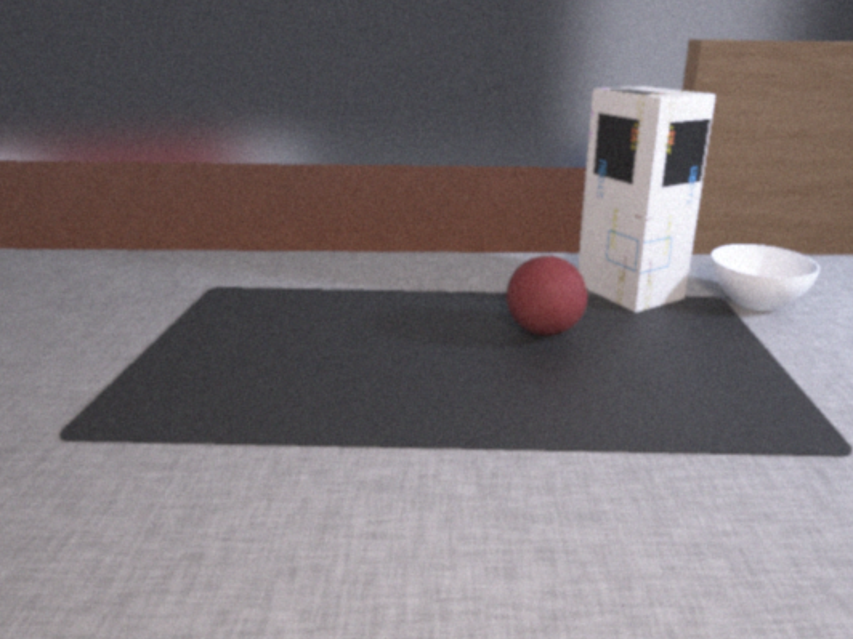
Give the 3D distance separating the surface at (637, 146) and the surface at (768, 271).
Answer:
Approx. 20.4cm
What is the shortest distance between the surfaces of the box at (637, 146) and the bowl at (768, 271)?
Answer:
Approx. 2.1cm
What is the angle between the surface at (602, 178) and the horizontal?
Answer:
Approx. 90 degrees
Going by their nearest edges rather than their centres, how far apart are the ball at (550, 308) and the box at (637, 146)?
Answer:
Approx. 6.4cm
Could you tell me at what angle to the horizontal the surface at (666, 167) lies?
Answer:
Approx. 90 degrees
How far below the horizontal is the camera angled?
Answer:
Approx. 24 degrees
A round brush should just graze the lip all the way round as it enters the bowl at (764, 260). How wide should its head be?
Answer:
Approx. 9.0cm
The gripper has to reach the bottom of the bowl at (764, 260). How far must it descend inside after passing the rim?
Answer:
Approx. 3.9cm
